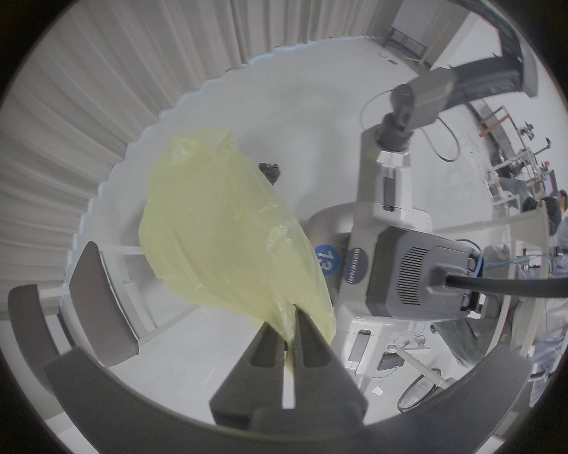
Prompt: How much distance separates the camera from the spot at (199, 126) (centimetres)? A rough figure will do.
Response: 79 cm

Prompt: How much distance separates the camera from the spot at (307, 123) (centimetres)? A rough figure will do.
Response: 81 cm

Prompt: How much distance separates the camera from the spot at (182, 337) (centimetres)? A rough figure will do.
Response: 65 cm

